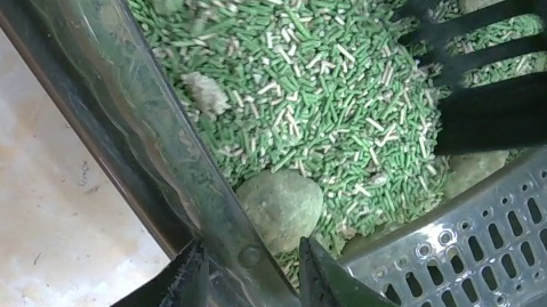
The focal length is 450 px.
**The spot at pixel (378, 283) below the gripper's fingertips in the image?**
yes

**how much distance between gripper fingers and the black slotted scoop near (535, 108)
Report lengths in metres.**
0.112

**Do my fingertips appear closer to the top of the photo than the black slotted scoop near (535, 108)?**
no

